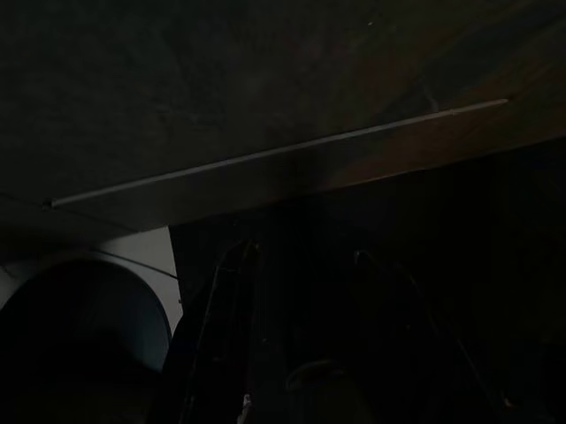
Question: how far the surface at (516, 110) from the surface at (32, 199)
Answer: ~20.6 in

Question: i need the depth for the surface at (461, 109)
Answer: ~14.2 in

Question: need distance the surface at (231, 82) to the surface at (461, 109)
Answer: ~10.0 in

Question: Tell me if the surface at (231, 82) is farther away than the surface at (32, 199).
Answer: no

Question: what is distance of the surface at (83, 192) to the camera
Answer: ~13.9 in

Question: Is distance camera to the surface at (302, 96) smaller than 5 in?
Answer: no

Question: Guess how far the surface at (516, 110) is from the lens.
Answer: ~16.2 in

